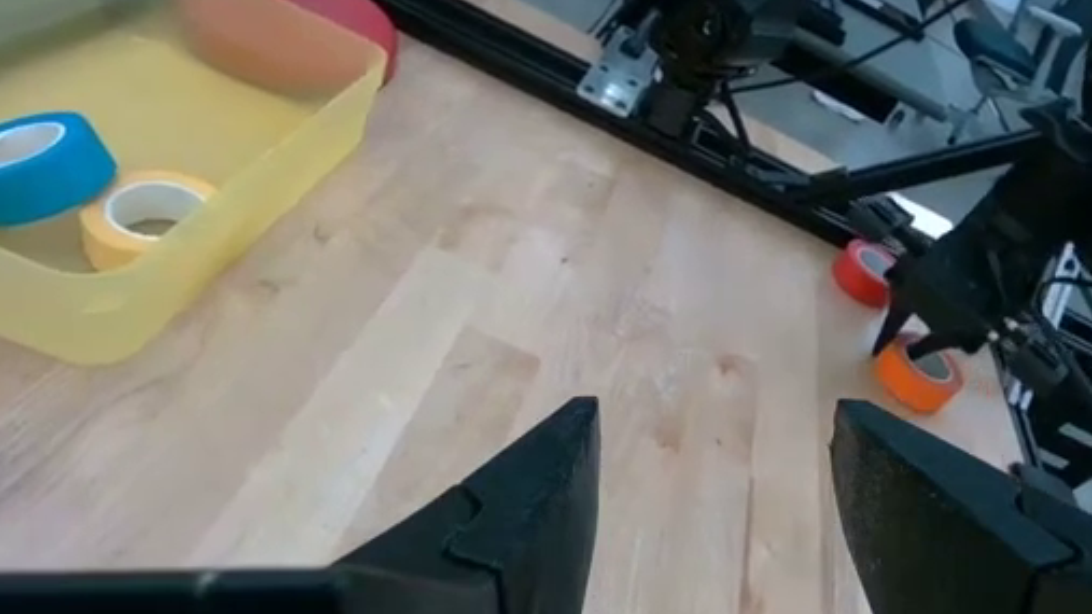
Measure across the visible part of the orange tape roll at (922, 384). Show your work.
Physical span ~ 5.7 cm
Opposite edges: (891, 345), (946, 400)
Span in pixels = sqrt((946 - 891)**2 + (400 - 345)**2) = 78 px
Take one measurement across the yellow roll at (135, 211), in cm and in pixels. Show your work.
Physical span ~ 5.7 cm
Opposite edges: (87, 251), (180, 175)
Span in pixels = sqrt((180 - 87)**2 + (251 - 175)**2) = 120 px
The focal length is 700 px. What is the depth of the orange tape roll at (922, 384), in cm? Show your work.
Depth = focal length * physical span / span in pixels = 700 * 5.7 / 78 = 51.2 cm
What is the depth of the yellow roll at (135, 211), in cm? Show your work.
Depth = focal length * physical span / span in pixels = 700 * 5.7 / 120 = 33.2 cm
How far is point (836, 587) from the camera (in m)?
0.383
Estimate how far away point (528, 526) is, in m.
0.066
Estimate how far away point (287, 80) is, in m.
0.467
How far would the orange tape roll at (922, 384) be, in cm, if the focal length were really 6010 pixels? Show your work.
Depth = focal length * physical span / span in pixels = 6010 * 5.7 / 78 = 439.2 cm
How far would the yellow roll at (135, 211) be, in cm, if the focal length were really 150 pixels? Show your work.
Depth = focal length * physical span / span in pixels = 150 * 5.7 / 120 = 7.1 cm
